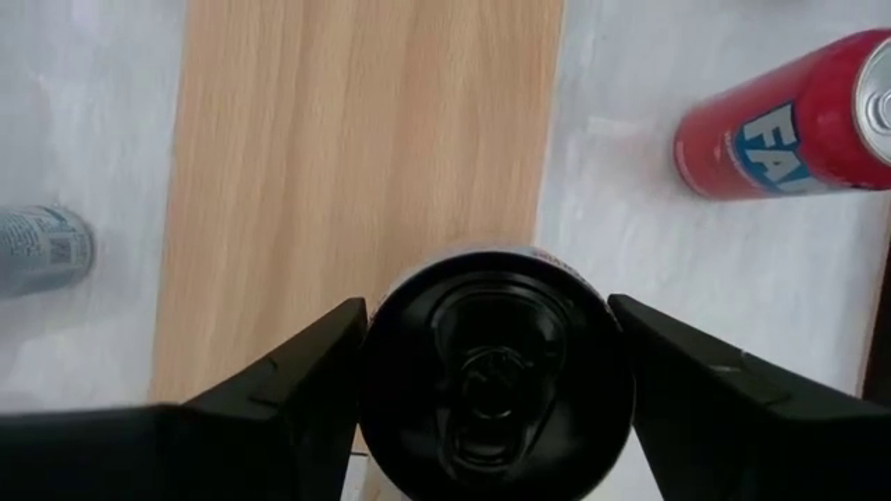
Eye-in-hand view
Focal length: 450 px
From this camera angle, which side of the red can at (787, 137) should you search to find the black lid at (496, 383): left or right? Left.
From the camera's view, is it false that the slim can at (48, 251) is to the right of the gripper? Yes.
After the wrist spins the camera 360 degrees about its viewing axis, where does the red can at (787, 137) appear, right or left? Right.
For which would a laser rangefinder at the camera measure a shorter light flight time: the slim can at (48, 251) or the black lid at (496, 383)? The black lid.
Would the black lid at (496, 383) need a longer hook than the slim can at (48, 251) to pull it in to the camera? No.
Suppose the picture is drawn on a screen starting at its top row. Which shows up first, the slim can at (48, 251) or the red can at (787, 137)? The red can.
